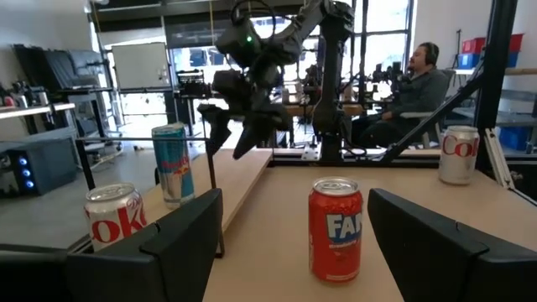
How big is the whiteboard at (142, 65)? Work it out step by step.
True span ≈ 85.4 cm
Edge pixels: (115, 68), (167, 64)
Span in pixels = sqrt((167 - 115)^2 + (68 - 64)^2) = 52 px
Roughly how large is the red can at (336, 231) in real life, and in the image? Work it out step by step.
True span ≈ 12.7 cm
Edge pixels: (336, 177), (336, 281)
Span in pixels = 281 - 177 = 104 px
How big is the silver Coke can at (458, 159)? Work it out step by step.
True span ≈ 12.4 cm
Edge pixels: (456, 183), (462, 126)
Span in pixels = sqrt((462 - 456)^2 + (183 - 126)^2) = 57 px
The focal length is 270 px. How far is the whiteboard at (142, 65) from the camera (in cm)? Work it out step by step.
Depth = focal length * true span / span in pixels = 270 * 85.4 / 52 = 443.4 cm
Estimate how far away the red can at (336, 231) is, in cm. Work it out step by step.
Depth = focal length * true span / span in pixels = 270 * 12.7 / 104 = 33.0 cm
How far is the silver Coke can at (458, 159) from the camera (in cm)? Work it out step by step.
Depth = focal length * true span / span in pixels = 270 * 12.4 / 57 = 58.7 cm
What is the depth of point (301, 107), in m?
2.08
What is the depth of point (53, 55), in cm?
358.6
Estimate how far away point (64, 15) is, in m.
4.16
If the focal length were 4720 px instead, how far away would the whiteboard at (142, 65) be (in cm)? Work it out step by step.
Depth = focal length * true span / span in pixels = 4720 * 85.4 / 52 = 7751.7 cm
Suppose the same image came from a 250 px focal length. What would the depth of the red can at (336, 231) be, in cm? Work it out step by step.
Depth = focal length * true span / span in pixels = 250 * 12.7 / 104 = 30.5 cm
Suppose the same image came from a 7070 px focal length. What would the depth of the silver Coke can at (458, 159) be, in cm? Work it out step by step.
Depth = focal length * true span / span in pixels = 7070 * 12.4 / 57 = 1538.0 cm
